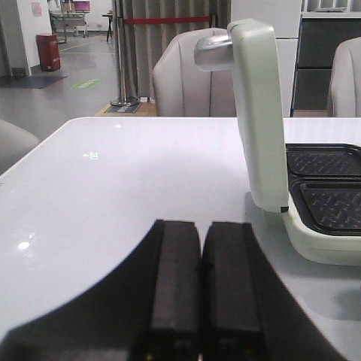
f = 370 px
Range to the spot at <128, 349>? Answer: About 63 millimetres
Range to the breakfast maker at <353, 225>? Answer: About 364 millimetres
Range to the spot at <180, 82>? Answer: About 1531 millimetres
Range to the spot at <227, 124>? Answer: About 860 millimetres
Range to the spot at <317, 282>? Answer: About 370 millimetres
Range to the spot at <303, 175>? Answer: About 463 millimetres
